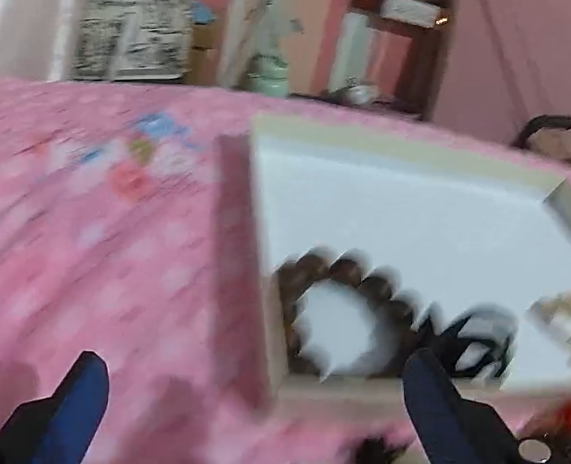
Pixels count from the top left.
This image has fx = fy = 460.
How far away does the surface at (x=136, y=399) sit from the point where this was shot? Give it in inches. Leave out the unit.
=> 7.0
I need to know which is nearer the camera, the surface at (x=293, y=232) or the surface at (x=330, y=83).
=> surface at (x=293, y=232)
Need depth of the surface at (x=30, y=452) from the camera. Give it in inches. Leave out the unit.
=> 2.6
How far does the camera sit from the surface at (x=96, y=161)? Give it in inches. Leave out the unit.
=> 10.5
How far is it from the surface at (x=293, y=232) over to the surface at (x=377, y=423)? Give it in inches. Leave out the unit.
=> 5.3
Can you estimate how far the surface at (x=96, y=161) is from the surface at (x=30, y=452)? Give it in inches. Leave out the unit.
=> 9.0
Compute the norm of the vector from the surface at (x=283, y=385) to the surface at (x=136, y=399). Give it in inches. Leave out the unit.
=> 2.5
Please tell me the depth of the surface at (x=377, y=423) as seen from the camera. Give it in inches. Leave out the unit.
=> 7.6
